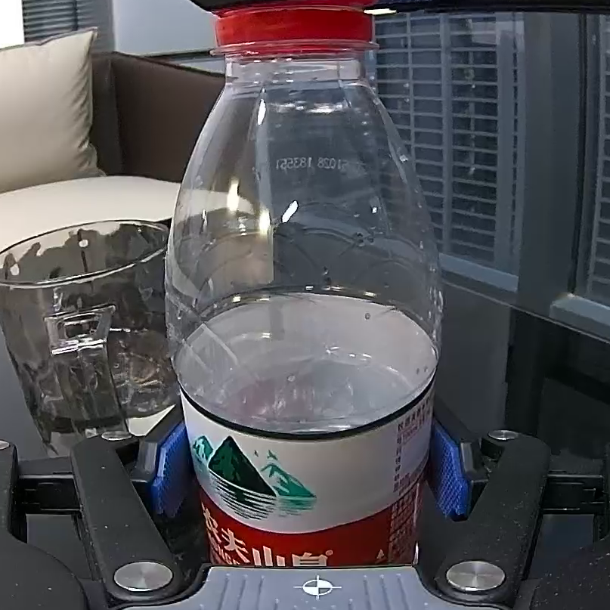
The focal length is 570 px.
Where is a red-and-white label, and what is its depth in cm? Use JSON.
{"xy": [282, 500], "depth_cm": 10.8}
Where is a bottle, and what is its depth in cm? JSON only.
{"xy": [302, 261], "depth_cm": 10.4}
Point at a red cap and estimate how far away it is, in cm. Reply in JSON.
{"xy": [315, 19], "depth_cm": 9.6}
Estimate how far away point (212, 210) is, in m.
0.106
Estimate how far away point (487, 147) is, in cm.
121.0
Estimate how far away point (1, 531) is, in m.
0.067
